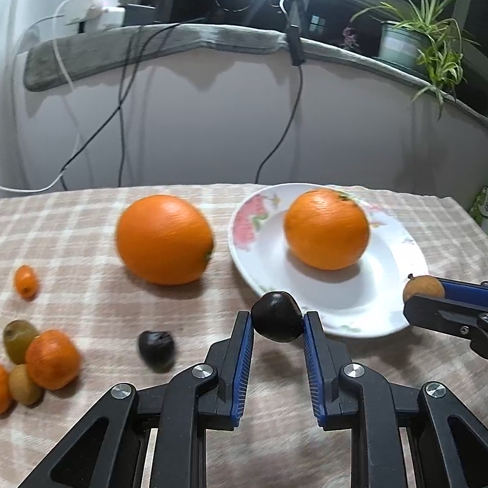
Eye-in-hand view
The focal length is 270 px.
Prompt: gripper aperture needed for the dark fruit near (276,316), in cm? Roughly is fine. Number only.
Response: 2

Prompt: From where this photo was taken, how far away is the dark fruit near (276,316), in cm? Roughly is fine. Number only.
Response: 11

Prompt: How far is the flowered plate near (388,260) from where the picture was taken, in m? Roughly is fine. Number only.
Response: 0.24

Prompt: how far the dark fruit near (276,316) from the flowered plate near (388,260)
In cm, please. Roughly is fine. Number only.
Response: 17

